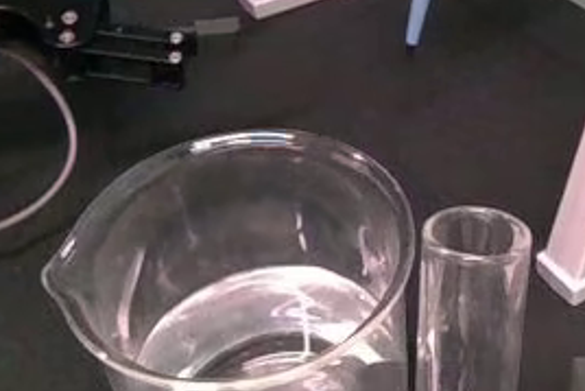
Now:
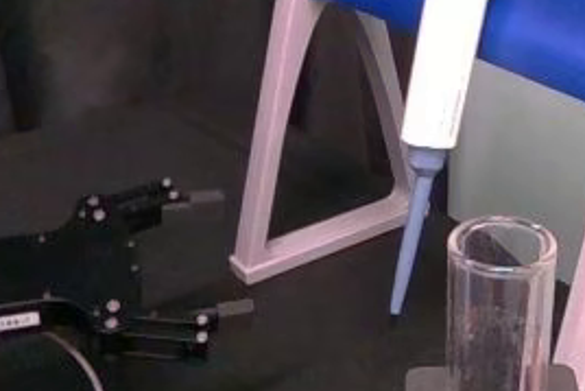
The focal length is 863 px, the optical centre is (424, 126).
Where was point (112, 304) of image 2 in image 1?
[68, 16]
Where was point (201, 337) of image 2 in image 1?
[175, 57]
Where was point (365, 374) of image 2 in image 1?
[380, 119]
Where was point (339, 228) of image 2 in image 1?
out of view
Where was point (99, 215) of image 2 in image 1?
out of view
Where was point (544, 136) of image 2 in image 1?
out of view
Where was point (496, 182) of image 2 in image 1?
out of view
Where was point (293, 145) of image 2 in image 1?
out of view
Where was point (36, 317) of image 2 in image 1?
out of view
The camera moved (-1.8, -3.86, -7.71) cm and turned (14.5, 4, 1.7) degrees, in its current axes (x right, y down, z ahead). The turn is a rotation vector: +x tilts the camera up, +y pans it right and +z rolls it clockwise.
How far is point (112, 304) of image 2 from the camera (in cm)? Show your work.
In image 1: (68, 16)
Lens distortion: small
Without the rotation = (68, 16) rotated by (-14.5, -4, -1.7) degrees = (-5, 248)
Parallax in x = -5 - 112 = -117 px
Pixels from centre = -5 - 424 = -429 px
Depth = (focal length * move right - pixels from centre * move ahead) / parallax = (863 * (-1.8) - (-429) * (-7.71)) / (-117) = (-1553.4 - 3307.59) / (-117) = -4860.99 / (-117) = 41.5 cm
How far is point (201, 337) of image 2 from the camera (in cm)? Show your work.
In image 1: (175, 57)
Lens distortion: small
Without the rotation = (175, 57) rotated by (-14.5, -4, -1.7) degrees = (106, 287)
Parallax in x = 106 - 201 = -95 px
Pixels from centre = 106 - 424 = -318 px
Depth = (focal length * move right - pixels from centre * move ahead) / parallax = (863 * (-1.8) - (-318) * (-7.71)) / (-95) = (-1553.4 - 2451.78) / (-95) = -4005.18 / (-95) = 42.2 cm
